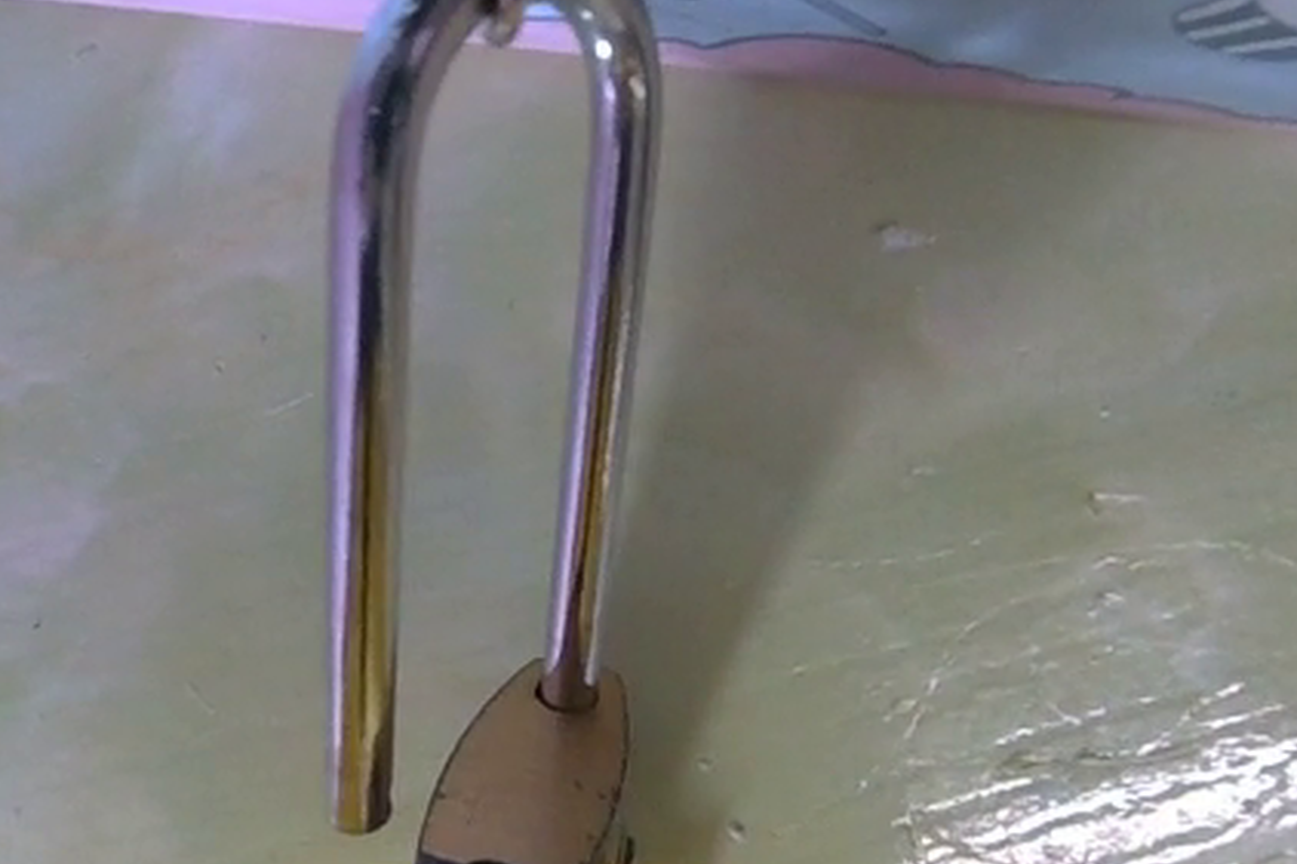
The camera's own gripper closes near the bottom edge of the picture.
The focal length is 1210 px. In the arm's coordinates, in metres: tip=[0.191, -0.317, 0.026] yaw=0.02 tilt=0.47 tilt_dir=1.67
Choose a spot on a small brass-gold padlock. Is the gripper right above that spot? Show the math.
Small brass-gold padlock: pixel (517, 825)
Spot straight below the gripper: (524, 856)
Gap right in the picture ≈ 0.000 m
Gap up in the picture ≈ 0.006 m
Picture right, in the arm's axes = (cos(yaw), sin(yaw)) = (cos(0.02), sin(0.02)) = (1.000, 0.020)
Picture up, in the arm's axes = (-sin(yaw), cos(yaw)) = (-0.020, 1.000)
Move = gap right · picture right + gap up · picture up = 0.000 · (1.000, 0.020) + 0.006 · (-0.020, 1.000) = (0.000, 0.006) m
Goal = tip + move = (0.191, -0.317) + (0.000, 0.006) = (0.191, -0.311) m
Distance to move = √(0.000² + 0.006²) = 0.006 m
Lined up (within 0.02 m)? 0.006 < 0.02, so yes
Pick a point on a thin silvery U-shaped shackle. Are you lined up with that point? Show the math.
Thin silvery U-shaped shackle: pixel (364, 355)
Spot straight below the gripper: (524, 856)
Gap right in the picture ≈ -0.008 m
Gap up in the picture ≈ 0.037 m
Picture right, in the arm's axes = (cos(yaw), sin(yaw)) = (cos(0.02), sin(0.02)) = (1.000, 0.020)
Picture up, in the arm's axes = (-sin(yaw), cos(yaw)) = (-0.020, 1.000)
Move = gap right · picture right + gap up · picture up = -0.008 · (1.000, 0.020) + 0.037 · (-0.020, 1.000) = (-0.009, 0.037) m
Goal = tip + move = (0.191, -0.317) + (-0.009, 0.037) = (0.182, -0.280) m
Distance to move = √((-0.009)² + 0.037²) = 0.038 m
Lined up (within 0.02 m)? 0.038 ≥ 0.02, so no
